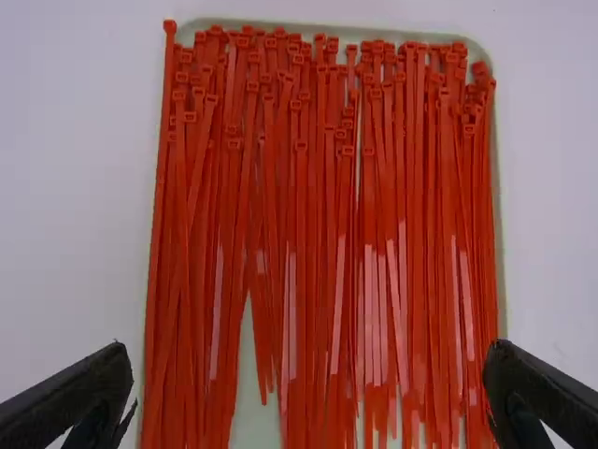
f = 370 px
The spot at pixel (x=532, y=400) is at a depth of 7.6 centimetres.
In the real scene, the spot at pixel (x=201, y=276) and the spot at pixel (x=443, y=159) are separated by 20.3 centimetres, point to point.
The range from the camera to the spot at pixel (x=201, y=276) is 25.9 centimetres.
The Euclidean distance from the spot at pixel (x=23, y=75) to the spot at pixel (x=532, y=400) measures 36.5 centimetres.
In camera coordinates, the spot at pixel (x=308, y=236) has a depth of 27.1 centimetres.
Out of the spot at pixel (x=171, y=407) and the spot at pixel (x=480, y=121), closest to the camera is the spot at pixel (x=171, y=407).
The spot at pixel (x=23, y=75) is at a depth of 27.6 centimetres.
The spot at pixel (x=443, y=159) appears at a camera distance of 28.3 centimetres.
